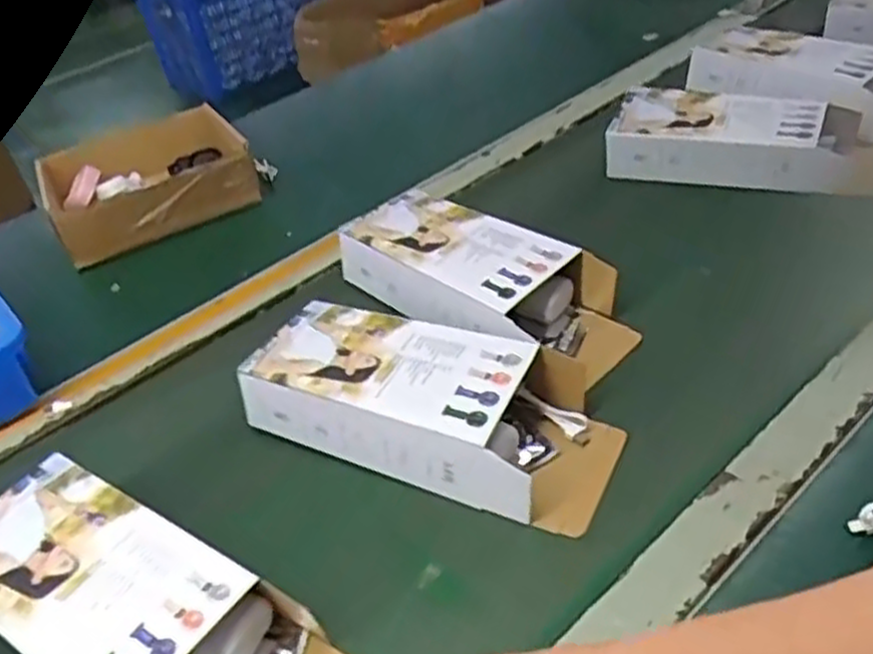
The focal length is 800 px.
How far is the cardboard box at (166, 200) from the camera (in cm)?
90.1
